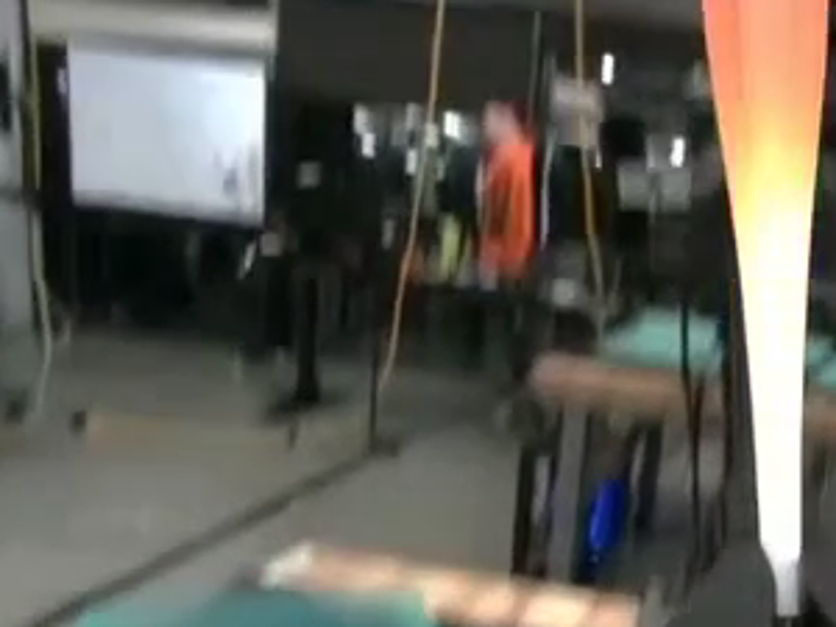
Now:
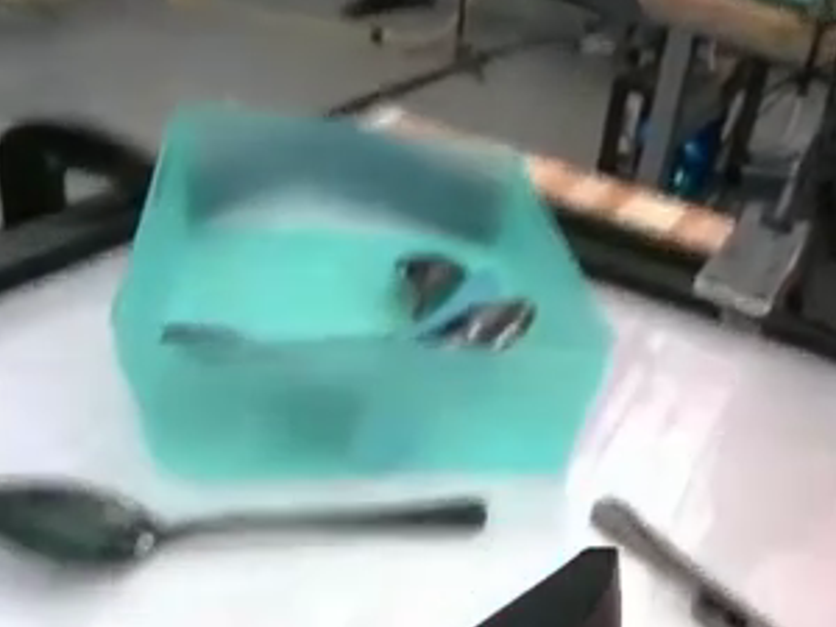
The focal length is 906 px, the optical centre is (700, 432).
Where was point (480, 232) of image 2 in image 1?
out of view
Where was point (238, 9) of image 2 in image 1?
[156, 435]
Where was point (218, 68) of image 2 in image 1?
[135, 493]
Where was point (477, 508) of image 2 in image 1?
out of view
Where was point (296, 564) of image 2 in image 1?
out of view
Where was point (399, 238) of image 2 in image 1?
out of view
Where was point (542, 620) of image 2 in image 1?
on the gripper
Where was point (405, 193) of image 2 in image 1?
out of view
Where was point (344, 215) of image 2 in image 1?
out of view
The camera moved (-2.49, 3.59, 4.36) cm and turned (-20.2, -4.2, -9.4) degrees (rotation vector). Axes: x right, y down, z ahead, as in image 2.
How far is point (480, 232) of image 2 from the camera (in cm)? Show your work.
In image 1: out of view, so can't triangulate
Depth by eye ≈ 55.0 cm
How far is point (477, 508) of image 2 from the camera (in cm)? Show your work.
In image 1: out of view, so can't triangulate
Depth by eye ≈ 36.7 cm
